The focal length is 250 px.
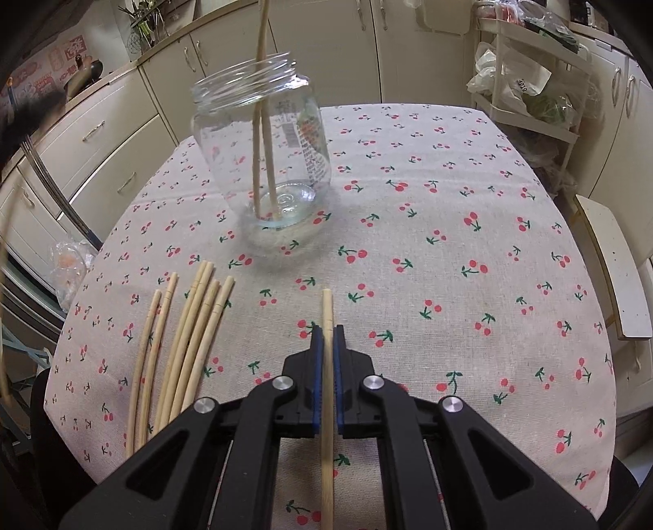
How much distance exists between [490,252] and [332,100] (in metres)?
0.965

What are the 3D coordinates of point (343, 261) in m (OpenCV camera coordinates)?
(0.009, -0.008, 0.160)

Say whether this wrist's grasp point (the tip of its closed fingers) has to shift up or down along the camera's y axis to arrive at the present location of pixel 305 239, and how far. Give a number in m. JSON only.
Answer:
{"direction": "up", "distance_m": 0.060}

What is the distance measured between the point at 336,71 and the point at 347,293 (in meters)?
0.947

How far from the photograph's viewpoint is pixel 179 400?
11.6cm

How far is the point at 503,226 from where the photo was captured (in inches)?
5.97

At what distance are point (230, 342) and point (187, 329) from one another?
35 millimetres

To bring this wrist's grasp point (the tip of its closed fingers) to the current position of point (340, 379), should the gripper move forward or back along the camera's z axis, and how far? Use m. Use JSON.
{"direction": "back", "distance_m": 0.049}

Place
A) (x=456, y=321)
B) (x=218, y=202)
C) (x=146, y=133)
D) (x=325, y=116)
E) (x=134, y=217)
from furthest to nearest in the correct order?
(x=146, y=133), (x=325, y=116), (x=134, y=217), (x=218, y=202), (x=456, y=321)

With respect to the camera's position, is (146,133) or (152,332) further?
(146,133)

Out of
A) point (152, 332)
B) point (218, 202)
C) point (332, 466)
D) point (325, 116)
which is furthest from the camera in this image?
point (325, 116)

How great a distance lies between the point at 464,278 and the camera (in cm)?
13.6

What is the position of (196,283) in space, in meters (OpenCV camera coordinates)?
(-0.095, 0.007, 0.163)

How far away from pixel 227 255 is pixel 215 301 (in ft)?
0.129

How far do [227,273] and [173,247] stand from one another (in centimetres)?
7.8

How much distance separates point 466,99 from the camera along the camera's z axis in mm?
641

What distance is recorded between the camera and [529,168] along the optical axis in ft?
0.601

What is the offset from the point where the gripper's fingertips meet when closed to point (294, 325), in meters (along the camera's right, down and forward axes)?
(-0.020, -0.007, 0.010)

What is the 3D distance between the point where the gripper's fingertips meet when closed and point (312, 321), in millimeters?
16

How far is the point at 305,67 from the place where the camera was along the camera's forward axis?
2.345 feet

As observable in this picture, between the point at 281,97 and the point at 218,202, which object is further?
the point at 218,202

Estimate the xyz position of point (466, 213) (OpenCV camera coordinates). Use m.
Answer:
(0.103, -0.045, 0.164)

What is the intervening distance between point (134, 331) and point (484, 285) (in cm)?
25.1

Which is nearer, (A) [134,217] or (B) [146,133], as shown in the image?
(A) [134,217]

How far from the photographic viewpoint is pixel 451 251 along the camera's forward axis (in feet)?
0.489

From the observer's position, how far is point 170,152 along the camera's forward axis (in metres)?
1.078

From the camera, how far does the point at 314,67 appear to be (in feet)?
2.331
